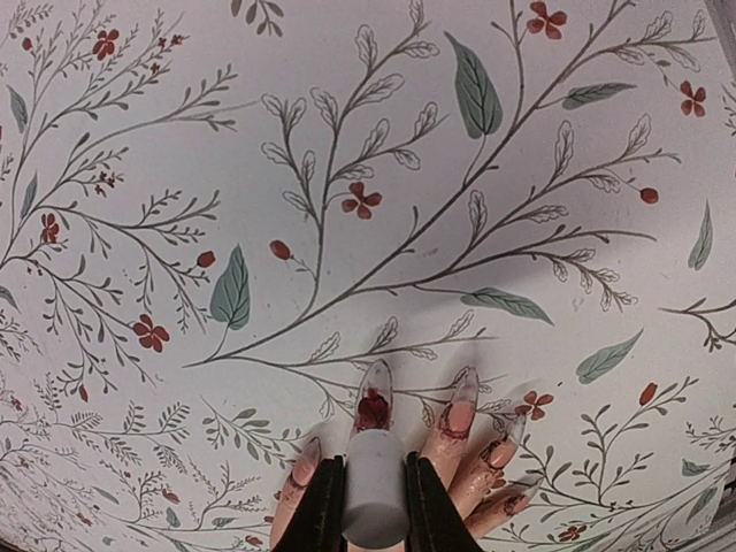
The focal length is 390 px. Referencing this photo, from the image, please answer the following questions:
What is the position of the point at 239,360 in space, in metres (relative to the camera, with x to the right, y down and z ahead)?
(-0.052, 0.035, 0.150)

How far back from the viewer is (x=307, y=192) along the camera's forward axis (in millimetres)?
127

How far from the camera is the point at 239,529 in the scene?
0.189 meters

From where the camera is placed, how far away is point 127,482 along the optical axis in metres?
0.193

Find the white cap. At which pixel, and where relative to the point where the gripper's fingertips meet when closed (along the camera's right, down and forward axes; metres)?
(376,484), offset (0.000, -0.008, -0.019)

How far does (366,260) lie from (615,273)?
0.090 metres

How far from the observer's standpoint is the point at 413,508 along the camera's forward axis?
7.2 cm

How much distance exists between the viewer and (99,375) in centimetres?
16.6

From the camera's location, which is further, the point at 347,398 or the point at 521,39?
the point at 347,398

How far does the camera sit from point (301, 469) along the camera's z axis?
150mm

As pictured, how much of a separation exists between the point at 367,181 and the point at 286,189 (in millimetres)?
27

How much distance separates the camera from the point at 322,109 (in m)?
0.118

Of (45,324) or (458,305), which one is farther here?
(45,324)

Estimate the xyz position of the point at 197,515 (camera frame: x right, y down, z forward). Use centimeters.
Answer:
(-10.5, 14.7, 19.1)

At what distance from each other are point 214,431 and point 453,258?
0.438 ft

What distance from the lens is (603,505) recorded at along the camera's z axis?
15.4 centimetres

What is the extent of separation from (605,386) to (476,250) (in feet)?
0.265

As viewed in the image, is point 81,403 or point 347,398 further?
point 81,403
